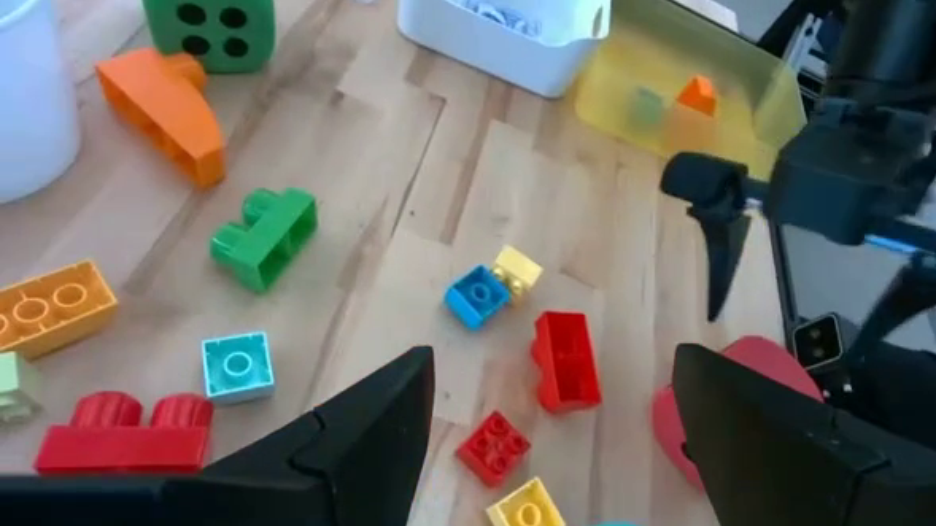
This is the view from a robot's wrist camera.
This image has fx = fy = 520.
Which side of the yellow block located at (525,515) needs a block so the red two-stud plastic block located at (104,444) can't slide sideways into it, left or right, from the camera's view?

left

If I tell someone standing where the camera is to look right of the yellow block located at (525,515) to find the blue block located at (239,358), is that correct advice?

no

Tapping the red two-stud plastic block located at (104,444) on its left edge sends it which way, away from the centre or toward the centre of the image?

toward the centre

